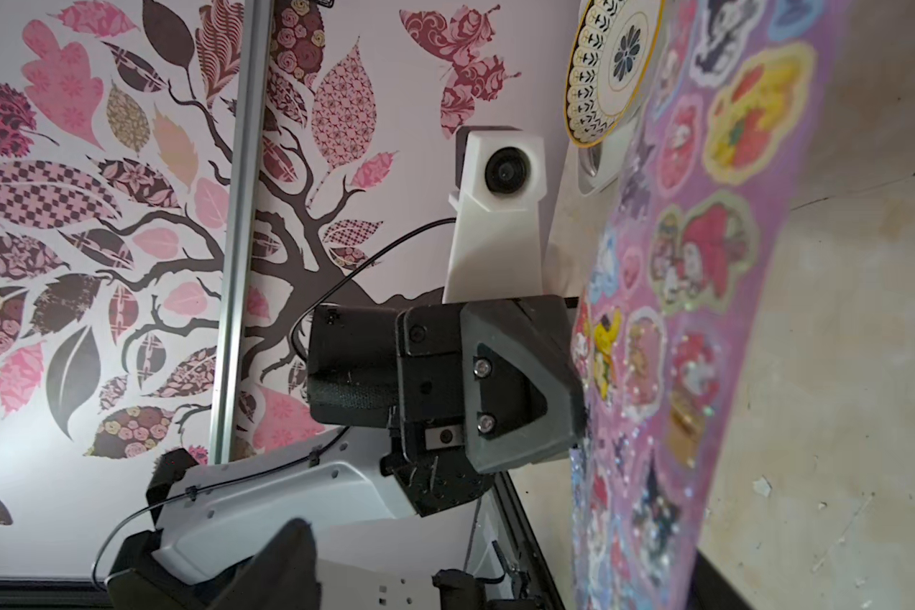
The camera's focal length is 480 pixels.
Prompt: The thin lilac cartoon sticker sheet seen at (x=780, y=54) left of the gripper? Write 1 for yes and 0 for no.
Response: 0

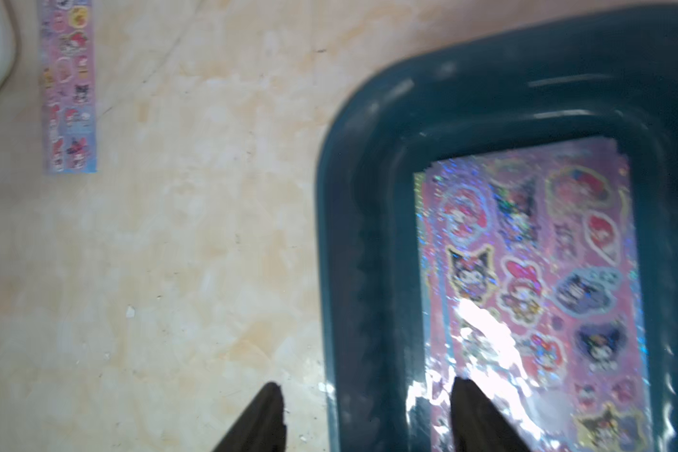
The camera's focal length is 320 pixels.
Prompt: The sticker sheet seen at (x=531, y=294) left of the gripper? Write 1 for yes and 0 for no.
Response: 0

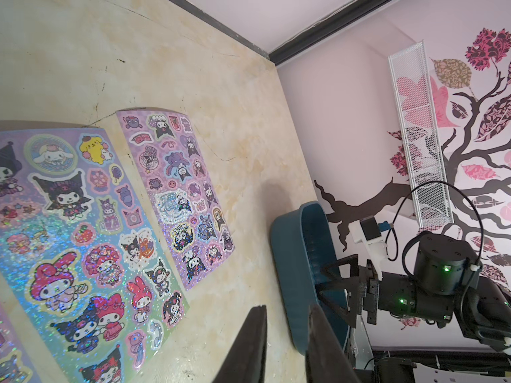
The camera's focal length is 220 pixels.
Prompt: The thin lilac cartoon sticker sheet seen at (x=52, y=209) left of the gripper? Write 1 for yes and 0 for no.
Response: 1

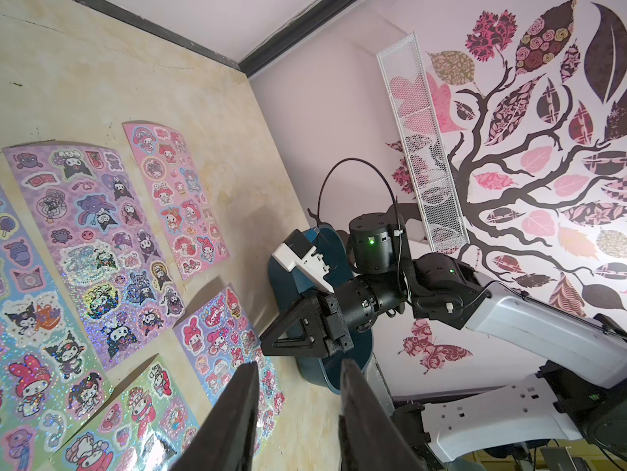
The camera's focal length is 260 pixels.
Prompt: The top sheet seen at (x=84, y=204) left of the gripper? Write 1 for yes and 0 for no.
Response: 1

